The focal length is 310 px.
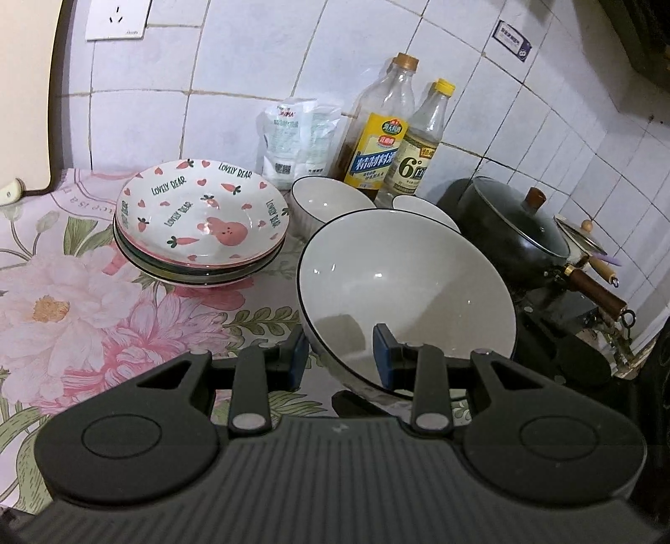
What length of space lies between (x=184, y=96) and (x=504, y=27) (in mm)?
569

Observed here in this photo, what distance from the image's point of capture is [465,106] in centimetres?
52.5

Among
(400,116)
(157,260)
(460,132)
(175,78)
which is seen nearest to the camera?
(157,260)

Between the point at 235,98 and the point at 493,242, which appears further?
the point at 493,242

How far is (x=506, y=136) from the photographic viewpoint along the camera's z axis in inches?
24.20

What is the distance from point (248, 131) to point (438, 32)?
13.86 inches

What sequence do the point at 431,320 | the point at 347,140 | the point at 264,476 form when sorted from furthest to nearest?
the point at 347,140 > the point at 431,320 > the point at 264,476

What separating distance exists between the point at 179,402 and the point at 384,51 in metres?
0.506

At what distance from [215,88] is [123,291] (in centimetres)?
29.6

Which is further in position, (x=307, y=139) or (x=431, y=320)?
(x=307, y=139)

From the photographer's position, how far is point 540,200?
0.506 metres

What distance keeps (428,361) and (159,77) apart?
450mm

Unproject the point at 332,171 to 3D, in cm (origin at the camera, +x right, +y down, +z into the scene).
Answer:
(-0.9, -15.1, 52.7)

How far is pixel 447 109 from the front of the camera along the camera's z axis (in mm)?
520

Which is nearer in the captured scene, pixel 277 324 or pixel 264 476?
pixel 264 476

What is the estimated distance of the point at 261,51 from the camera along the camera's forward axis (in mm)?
352

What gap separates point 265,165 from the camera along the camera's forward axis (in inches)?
17.62

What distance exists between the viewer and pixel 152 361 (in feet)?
0.736

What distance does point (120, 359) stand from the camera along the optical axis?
0.212m

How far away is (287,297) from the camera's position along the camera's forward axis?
0.332 meters

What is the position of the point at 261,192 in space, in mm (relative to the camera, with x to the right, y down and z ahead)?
(-99, -86, 393)

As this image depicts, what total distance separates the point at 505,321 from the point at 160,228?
333 millimetres

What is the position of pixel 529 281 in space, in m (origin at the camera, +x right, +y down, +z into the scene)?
(0.350, 0.041, 0.494)
